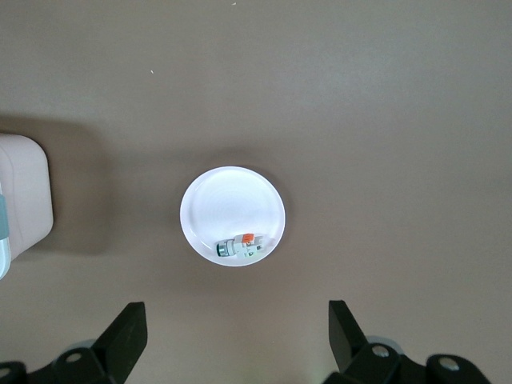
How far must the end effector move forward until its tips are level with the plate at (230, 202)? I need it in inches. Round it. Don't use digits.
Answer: fifteen inches
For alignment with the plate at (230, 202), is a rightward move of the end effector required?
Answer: no
